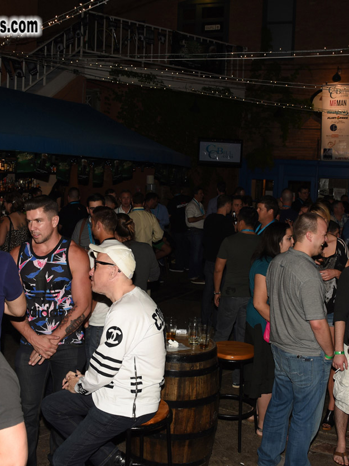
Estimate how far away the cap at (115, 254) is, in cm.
272.0
